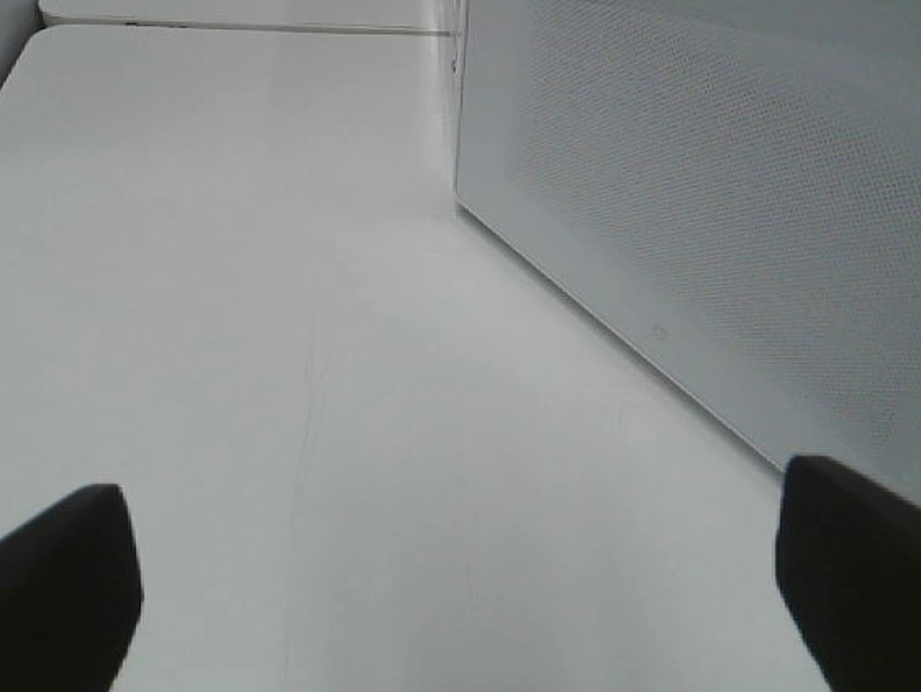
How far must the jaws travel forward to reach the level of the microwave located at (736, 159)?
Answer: 249 millimetres
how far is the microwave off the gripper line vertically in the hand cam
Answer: Up by 17 millimetres
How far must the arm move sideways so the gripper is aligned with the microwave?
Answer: Right by 121 millimetres
